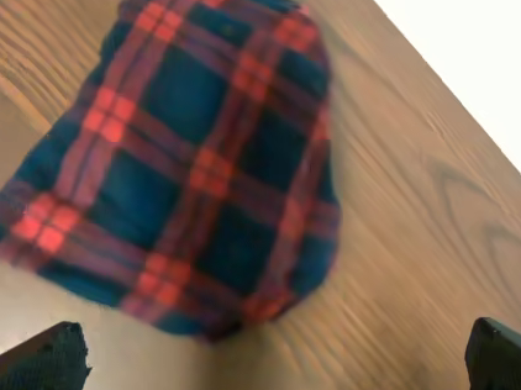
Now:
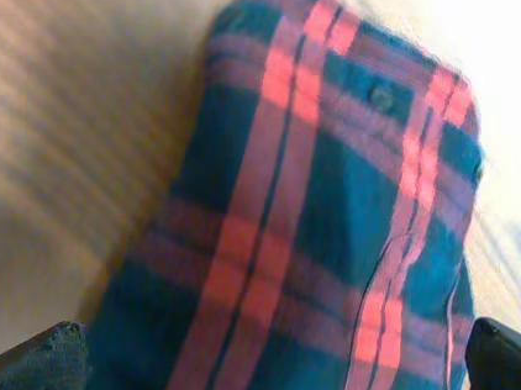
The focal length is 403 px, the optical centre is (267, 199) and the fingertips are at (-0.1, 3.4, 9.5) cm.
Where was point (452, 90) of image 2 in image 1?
[298, 29]
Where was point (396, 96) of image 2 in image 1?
[238, 29]
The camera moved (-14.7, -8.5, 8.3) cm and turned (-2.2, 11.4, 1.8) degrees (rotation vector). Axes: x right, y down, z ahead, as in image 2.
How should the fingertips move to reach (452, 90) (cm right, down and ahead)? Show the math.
In image 1: (298, 29)
Lens distortion: small
Without the rotation = (298, 29) rotated by (2.2, -11.4, -1.8) degrees = (212, 10)
Shift in x = 212 - 452 = -240 px
Pixels from centre = 212 - 267 = -55 px
Depth = (focal length * move right - pixels from centre * move ahead) / shift = (403 * (-14.7) - (-55) * 8.3) / (-240) = (-5924.1 - (-456.5)) / (-240) = -5467.6 / (-240) = 22.8 cm
Right of the camera = (x - centre x) * depth / focal length = (452 - 267) * 22.8 / 403 = 10.5 cm
Down from the camera = (y - centre y) * depth / focal length = (90 - 199) * 22.8 / 403 = -6.2 cm
Offset = (right, down, depth) - fingertips = (10.5, -6.2, 22.8) - (-0.1, 3.4, 9.5) = (10.6, -9.6, 13.3) cm
Between the fingers? no
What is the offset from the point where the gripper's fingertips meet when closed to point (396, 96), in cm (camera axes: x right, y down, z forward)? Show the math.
In image 1: (238, 29)
Lens distortion: small
Without the rotation = (238, 29) rotated by (2.2, -11.4, -1.8) degrees = (148, 6)
Shift in x = 148 - 396 = -248 px
Pixels from centre = 148 - 267 = -119 px
Depth = (focal length * move right - pixels from centre * move ahead) / shift = (403 * (-14.7) - (-119) * 8.3) / (-248) = (-5924.1 - (-987.7)) / (-248) = -4936.4 / (-248) = 19.9 cm
Right of the camera = (x - centre x) * depth / focal length = (396 - 267) * 19.9 / 403 = 6.4 cm
Down from the camera = (y - centre y) * depth / focal length = (96 - 199) * 19.9 / 403 = -5.1 cm
Offset = (right, down, depth) - fingertips = (6.4, -5.1, 19.9) - (-0.1, 3.4, 9.5) = (6.5, -8.5, 10.4) cm
Between the fingers? no
